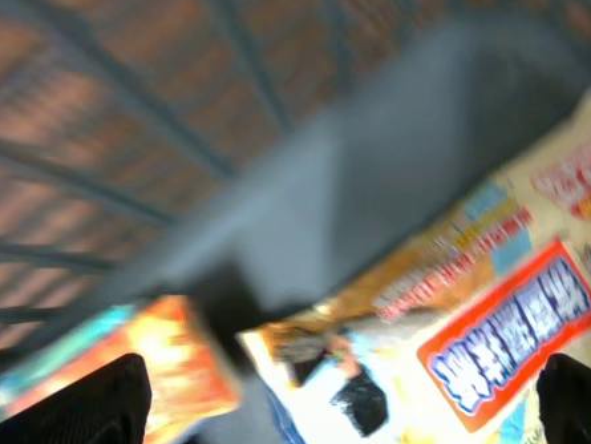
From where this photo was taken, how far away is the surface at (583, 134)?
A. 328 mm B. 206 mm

B

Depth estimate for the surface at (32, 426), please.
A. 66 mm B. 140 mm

A

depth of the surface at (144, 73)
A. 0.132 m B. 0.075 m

A

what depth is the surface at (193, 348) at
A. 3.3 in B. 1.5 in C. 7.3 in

C

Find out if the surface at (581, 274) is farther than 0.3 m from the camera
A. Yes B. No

B

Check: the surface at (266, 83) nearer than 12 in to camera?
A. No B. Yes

B

